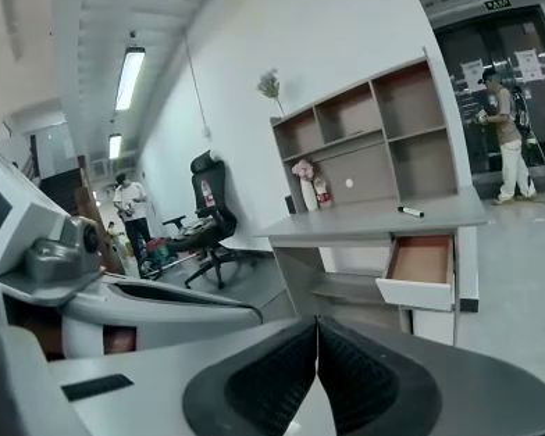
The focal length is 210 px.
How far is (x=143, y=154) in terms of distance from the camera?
4.066 m

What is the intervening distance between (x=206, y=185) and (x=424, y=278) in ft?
5.229

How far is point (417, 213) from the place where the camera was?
55.9 centimetres

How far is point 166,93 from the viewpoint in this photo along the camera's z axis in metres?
2.492

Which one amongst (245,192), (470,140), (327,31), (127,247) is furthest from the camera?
(127,247)

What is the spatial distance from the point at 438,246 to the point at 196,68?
2412mm

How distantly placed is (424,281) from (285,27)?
1515 millimetres

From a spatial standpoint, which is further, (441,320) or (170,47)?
(170,47)

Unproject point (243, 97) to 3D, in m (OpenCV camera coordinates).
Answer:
(-0.241, -0.899, 1.472)

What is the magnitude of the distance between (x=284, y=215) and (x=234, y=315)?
147.3 centimetres

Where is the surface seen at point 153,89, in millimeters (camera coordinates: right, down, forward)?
(-1858, -1883, 2767)

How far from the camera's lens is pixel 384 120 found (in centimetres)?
75.9

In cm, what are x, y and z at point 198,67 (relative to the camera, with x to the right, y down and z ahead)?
(-78.7, -145.5, 180.2)

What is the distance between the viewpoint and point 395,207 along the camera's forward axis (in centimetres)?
73.2

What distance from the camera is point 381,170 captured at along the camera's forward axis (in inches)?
36.48

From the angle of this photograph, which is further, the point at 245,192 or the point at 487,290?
the point at 245,192

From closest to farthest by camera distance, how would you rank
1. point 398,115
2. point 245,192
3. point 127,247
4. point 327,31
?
1. point 398,115
2. point 327,31
3. point 245,192
4. point 127,247

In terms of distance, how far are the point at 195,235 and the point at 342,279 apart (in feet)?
3.815

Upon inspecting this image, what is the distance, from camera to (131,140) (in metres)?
4.208

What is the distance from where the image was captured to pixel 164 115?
2.697 metres

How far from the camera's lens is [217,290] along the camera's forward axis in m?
1.742

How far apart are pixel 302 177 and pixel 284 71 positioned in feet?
2.235

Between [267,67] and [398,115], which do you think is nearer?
[398,115]
